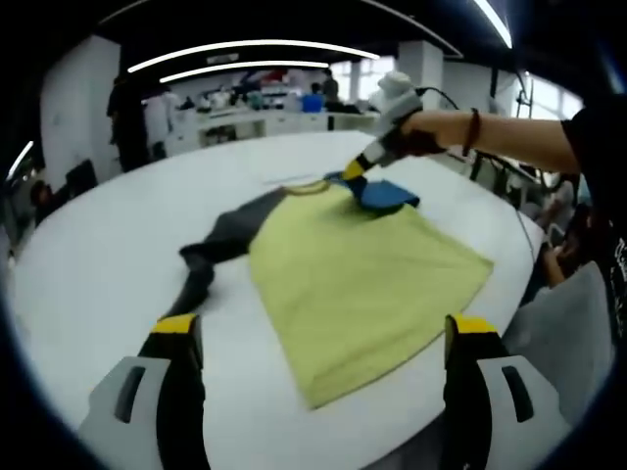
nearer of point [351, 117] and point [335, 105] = Point [335, 105].
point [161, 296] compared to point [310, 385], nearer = Point [310, 385].
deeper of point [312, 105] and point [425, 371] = Point [312, 105].
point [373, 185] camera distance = 51.9 cm.
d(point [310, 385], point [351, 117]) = 347.3 cm.
